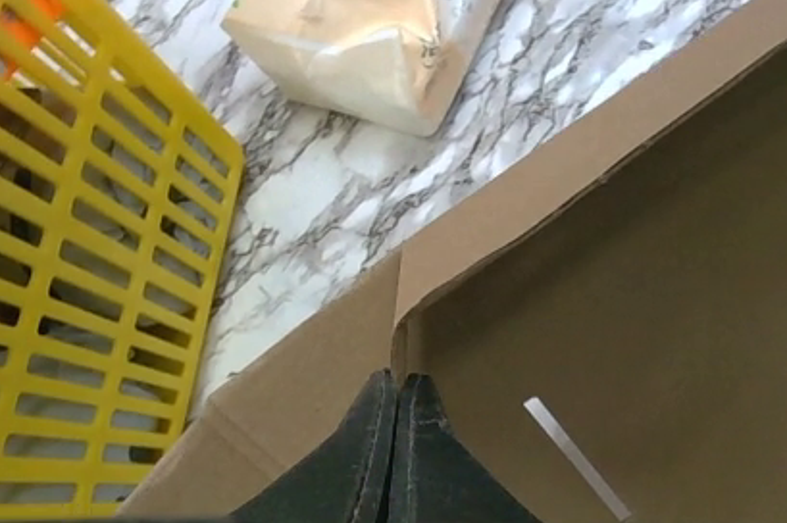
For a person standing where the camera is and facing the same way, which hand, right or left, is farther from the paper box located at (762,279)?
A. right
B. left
B. left
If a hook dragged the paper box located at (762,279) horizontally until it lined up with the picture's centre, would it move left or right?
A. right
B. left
B. left
